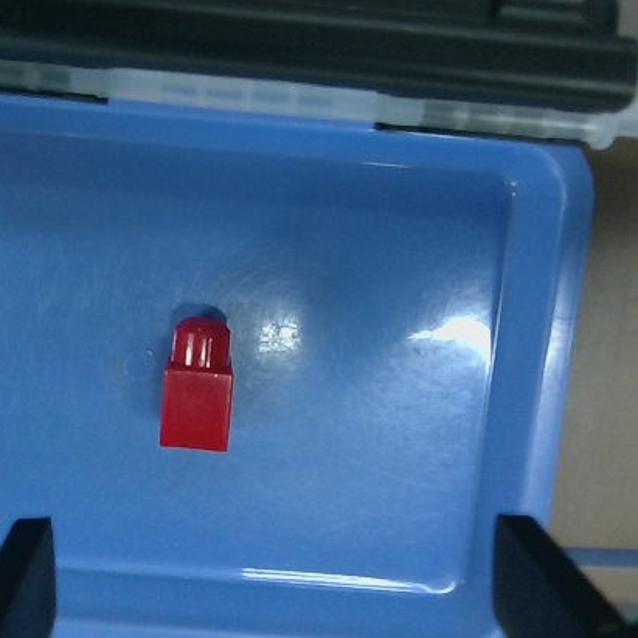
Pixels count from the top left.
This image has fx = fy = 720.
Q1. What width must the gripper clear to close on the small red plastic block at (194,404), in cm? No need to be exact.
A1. around 3 cm

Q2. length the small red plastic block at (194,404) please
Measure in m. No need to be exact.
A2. around 0.06 m

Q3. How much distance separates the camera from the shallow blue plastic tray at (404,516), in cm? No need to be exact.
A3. around 36 cm

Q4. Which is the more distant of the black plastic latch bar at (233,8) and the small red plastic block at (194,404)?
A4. the small red plastic block

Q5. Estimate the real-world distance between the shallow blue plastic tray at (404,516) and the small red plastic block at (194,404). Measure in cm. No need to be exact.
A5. around 13 cm

